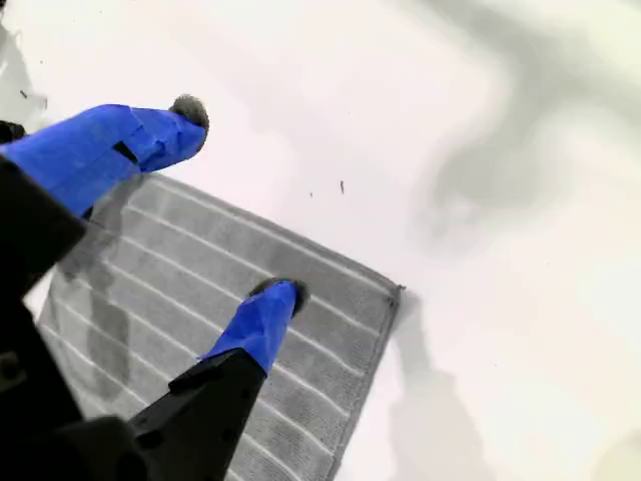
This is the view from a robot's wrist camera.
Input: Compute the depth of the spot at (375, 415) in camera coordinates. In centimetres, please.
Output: Around 25.2 centimetres.
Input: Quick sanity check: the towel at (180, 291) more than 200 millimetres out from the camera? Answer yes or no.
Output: Yes.
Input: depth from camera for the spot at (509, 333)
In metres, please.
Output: Around 0.229 metres.
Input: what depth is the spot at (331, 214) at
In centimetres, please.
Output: Around 28.1 centimetres.
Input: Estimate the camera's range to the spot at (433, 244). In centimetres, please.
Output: Around 25.1 centimetres.
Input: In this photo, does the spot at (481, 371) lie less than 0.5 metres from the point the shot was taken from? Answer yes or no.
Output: Yes.
